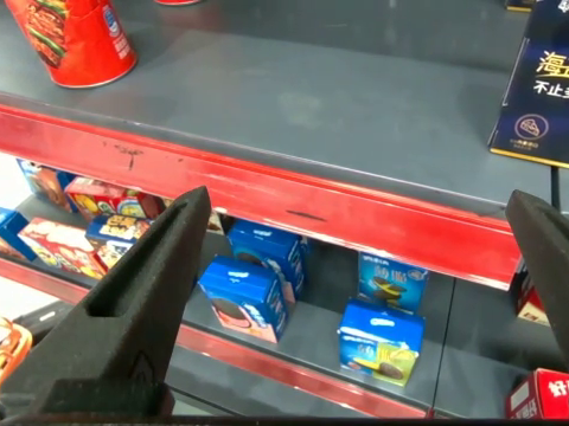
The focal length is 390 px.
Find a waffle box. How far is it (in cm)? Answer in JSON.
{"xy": [381, 331], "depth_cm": 46.9}
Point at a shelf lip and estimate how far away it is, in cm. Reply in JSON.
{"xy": [341, 392], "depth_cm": 59.2}
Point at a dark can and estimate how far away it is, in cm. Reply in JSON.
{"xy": [72, 31], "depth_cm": 27.8}
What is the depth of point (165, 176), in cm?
27.6
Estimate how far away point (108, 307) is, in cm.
7.8
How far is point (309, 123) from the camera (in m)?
0.265
